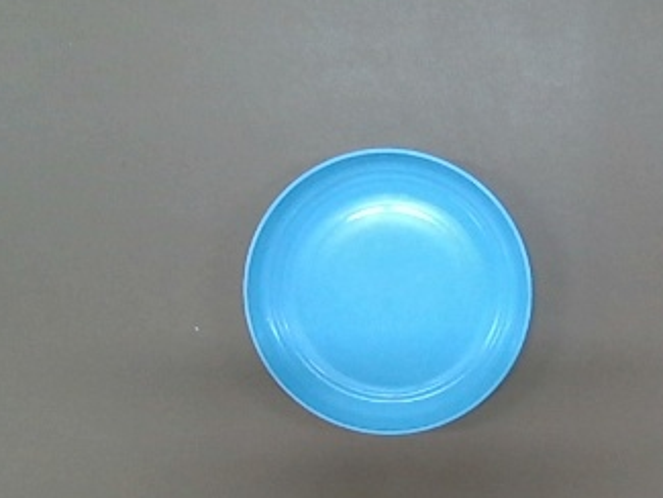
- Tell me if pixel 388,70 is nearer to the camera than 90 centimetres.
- Yes.
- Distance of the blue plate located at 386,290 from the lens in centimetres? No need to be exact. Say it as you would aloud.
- Fifty-six centimetres.
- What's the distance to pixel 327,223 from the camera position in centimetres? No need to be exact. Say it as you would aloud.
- Fifty-six centimetres.
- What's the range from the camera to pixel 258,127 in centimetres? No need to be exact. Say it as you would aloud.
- Fifty-seven centimetres.
